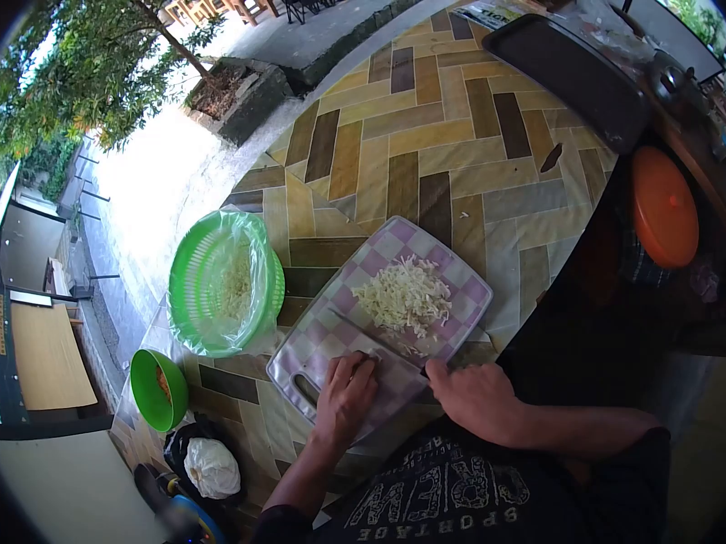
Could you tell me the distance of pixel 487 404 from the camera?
0.275 m

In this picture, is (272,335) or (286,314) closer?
(272,335)

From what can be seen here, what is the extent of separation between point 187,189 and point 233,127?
75.2cm

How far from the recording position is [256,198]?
0.530 meters

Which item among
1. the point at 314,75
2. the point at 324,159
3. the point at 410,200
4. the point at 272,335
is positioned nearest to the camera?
the point at 272,335

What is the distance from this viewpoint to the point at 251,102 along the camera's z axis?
171.7 cm

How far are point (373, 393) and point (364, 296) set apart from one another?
15.0 centimetres

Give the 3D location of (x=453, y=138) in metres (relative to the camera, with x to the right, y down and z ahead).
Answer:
(0.164, -0.245, 0.451)

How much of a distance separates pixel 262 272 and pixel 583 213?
0.531m

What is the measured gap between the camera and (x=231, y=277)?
48.3 cm

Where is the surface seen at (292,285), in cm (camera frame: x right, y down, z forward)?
(-12.3, 2.3, 47.9)

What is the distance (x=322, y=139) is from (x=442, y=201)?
0.899 feet

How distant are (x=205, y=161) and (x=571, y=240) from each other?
8.426 feet

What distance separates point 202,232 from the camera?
0.412 meters

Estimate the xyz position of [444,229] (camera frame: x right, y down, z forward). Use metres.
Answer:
(0.129, -0.068, 0.430)

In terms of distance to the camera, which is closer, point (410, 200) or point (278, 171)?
point (410, 200)

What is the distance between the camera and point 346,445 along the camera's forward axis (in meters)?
0.345

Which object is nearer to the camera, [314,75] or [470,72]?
[470,72]

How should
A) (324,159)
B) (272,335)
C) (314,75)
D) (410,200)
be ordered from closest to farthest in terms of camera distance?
(272,335)
(410,200)
(324,159)
(314,75)

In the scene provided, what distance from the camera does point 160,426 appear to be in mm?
453

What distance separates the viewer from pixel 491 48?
442 mm

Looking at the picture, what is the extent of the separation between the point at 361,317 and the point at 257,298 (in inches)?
6.38

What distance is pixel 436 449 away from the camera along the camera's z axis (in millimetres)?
303
